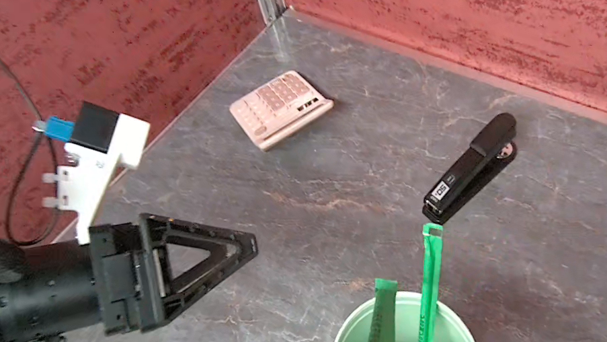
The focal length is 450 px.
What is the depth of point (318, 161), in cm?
63.4
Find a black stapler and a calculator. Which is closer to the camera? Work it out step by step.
Black stapler: pixel (491, 151), depth ≈ 54.0 cm
Calculator: pixel (285, 104), depth ≈ 67.0 cm
Comparison: 54.0 < 67.0
Closer: black stapler
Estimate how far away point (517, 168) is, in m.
0.58
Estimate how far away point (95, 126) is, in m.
0.31
